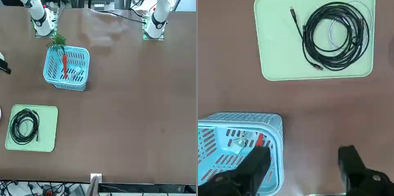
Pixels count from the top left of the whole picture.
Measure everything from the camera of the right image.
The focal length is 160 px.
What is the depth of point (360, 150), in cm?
63.0
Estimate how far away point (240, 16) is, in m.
0.512
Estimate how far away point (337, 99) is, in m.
0.576
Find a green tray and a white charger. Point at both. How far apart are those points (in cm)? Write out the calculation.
Green tray: at (277, 44), depth: about 53.1 cm
White charger: at (240, 140), depth: about 60.7 cm
Offset in the image plane: about 37.9 cm
Depth offset = 60.7 - 53.1 = 7.6 cm
Distance = sqrt(offset in the image plane^2 + depth offset^2) = sqrt(37.9^2 + 7.6^2) = 38.7 cm
